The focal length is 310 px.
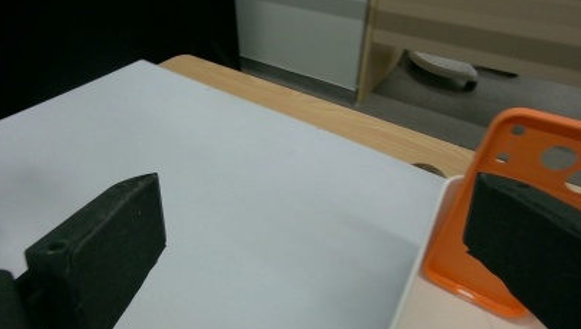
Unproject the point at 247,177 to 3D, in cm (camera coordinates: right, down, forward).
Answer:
(-5.0, 1.5, 36.4)

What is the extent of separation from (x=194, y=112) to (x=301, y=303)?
1.063 feet

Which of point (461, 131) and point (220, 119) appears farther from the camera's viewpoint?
point (461, 131)

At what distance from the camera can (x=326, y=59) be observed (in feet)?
5.09

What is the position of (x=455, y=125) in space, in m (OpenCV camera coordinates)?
(0.770, -0.182, 1.465)

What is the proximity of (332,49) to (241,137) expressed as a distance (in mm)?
1227

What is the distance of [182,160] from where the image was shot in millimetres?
387

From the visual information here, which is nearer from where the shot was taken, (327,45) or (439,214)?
(439,214)

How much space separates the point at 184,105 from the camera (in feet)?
1.58

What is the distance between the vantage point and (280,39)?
1.62 metres

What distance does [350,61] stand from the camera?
149.1cm

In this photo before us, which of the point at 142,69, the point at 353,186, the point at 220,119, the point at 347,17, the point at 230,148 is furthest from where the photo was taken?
the point at 347,17

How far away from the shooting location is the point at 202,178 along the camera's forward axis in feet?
1.19

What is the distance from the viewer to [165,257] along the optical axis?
28.7 centimetres

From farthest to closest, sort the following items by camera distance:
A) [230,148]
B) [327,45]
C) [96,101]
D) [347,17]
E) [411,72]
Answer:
[411,72] → [327,45] → [347,17] → [96,101] → [230,148]

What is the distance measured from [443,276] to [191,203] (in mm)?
252

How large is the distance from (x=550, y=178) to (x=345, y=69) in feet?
4.67

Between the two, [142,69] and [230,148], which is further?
[142,69]

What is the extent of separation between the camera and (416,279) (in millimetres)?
266

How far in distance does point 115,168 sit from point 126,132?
75 millimetres

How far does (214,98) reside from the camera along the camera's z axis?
49.5 centimetres

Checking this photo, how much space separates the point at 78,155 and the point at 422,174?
16.87 inches

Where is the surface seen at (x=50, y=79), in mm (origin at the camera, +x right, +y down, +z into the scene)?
(-803, -284, 1021)
